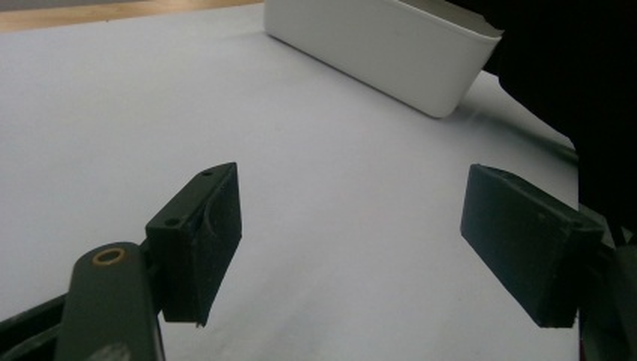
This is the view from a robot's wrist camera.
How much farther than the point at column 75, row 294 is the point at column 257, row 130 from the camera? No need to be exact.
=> 22 cm
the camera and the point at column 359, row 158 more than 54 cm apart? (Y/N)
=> N
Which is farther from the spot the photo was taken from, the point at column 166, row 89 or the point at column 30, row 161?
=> the point at column 166, row 89
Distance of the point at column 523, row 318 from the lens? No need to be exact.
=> 19 cm
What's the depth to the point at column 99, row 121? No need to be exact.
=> 24 cm
